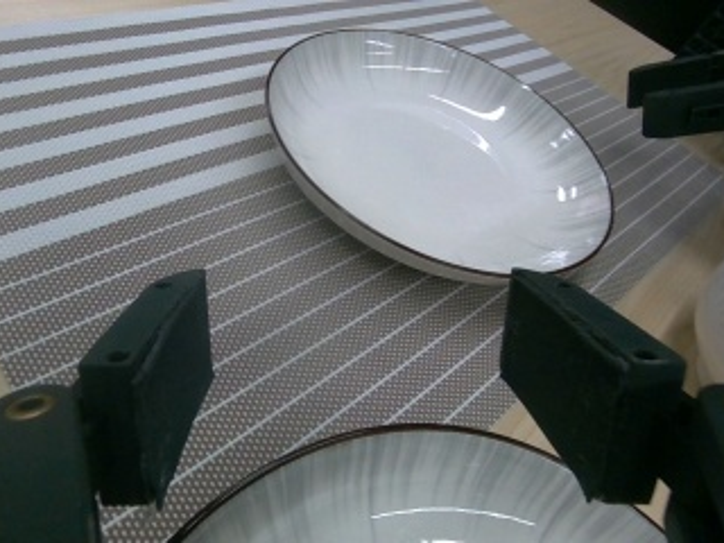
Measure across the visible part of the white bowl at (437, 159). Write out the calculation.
Actual size ≈ 17.4 cm
Edge pixels: (269, 74), (603, 241)
Apparent size = √((603 − 269)² + (241 − 74)²) = 373 px
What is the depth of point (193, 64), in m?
0.278
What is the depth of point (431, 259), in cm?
18.6
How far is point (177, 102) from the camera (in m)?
0.255
